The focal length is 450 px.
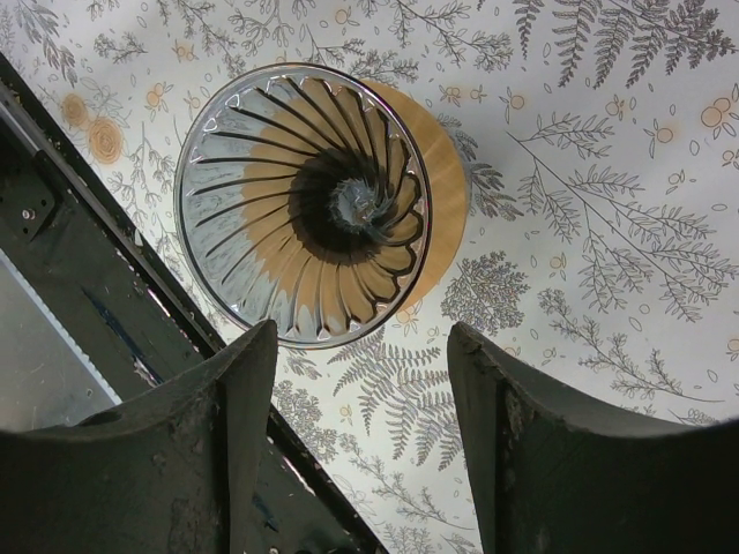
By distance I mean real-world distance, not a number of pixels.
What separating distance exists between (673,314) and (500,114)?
16.9 cm

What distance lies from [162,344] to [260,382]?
33.9 centimetres

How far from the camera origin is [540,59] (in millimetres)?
279

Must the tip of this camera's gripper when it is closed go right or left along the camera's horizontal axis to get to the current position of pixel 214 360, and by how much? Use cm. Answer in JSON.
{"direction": "left", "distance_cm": 3.5}

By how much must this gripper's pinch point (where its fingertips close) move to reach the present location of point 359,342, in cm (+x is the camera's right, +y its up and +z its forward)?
(-0.4, -3.3, 20.9)

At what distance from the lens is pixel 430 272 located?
21.7 centimetres

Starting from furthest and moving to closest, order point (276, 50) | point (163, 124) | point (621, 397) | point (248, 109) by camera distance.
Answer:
point (163, 124) > point (276, 50) > point (621, 397) > point (248, 109)

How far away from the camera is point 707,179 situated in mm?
265

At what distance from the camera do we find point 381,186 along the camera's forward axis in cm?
21.7

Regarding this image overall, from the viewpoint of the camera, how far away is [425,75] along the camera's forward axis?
30.2 cm

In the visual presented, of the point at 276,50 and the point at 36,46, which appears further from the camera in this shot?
the point at 36,46

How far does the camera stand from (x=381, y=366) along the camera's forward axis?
35.7cm

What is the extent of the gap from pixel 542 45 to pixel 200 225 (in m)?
0.232

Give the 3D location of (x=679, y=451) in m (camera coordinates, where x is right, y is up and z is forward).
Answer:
(0.030, -0.017, 0.044)

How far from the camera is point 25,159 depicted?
41.7 cm

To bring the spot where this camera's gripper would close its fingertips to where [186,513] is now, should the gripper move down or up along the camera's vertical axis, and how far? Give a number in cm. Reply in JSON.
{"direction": "down", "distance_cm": 2.1}

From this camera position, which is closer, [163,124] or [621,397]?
[621,397]

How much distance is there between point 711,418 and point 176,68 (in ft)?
1.518

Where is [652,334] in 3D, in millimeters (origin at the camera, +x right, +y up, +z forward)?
(186, -36, 291)

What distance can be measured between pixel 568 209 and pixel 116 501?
29.5 centimetres

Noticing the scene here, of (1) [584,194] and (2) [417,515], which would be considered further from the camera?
(2) [417,515]

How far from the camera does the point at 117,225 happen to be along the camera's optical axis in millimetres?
419

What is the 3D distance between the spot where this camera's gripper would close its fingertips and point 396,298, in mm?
27

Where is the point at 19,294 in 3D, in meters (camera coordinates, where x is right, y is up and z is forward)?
(-0.364, -0.017, 0.467)

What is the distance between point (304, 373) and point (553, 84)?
0.281 metres

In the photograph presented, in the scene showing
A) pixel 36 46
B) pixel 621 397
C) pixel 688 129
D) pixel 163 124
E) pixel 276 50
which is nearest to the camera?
pixel 688 129

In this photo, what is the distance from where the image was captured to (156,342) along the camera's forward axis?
422 mm
